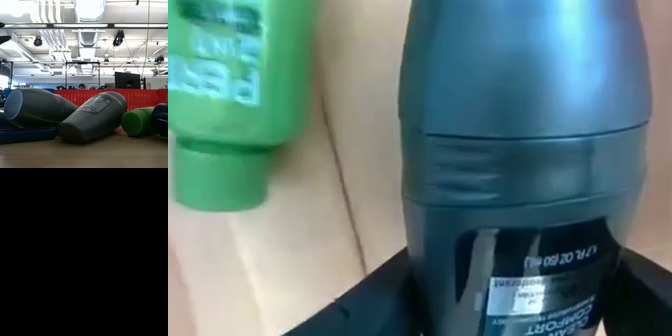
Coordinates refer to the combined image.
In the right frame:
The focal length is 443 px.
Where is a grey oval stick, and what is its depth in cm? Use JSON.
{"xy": [520, 156], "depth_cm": 6.8}
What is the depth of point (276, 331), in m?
0.141
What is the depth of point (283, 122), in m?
0.105
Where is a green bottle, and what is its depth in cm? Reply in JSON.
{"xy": [216, 61], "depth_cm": 9.4}
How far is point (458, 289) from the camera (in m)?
0.077
